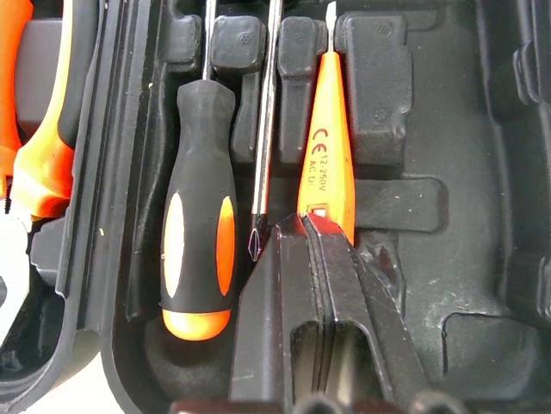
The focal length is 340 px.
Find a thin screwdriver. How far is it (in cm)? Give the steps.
Position in the image: (198, 258)
Edge pixels: (173, 169), (232, 171)
Apparent size = √((232 − 173)² + (171 − 169)²) = 59 px
True size ≈ 1.9 cm
Depth = focal length × true size / apparent size = 340 × 1.9 / 59 = 10.9 cm
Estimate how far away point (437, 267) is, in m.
0.113
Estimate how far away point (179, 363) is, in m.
0.112
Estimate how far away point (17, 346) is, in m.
0.111
